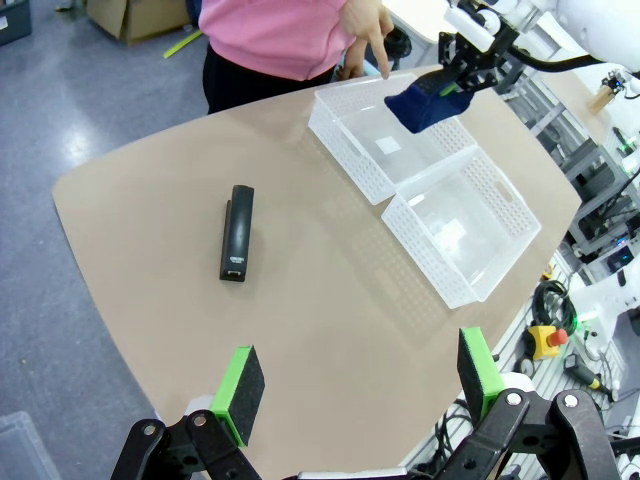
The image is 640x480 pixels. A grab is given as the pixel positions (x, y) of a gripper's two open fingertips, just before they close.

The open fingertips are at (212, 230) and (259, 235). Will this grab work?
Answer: Yes

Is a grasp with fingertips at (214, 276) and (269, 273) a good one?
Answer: No

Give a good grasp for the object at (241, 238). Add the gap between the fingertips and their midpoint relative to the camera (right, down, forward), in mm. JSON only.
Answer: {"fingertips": [[215, 233], [255, 237]], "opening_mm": 52, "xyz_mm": [-109, -13, 456]}

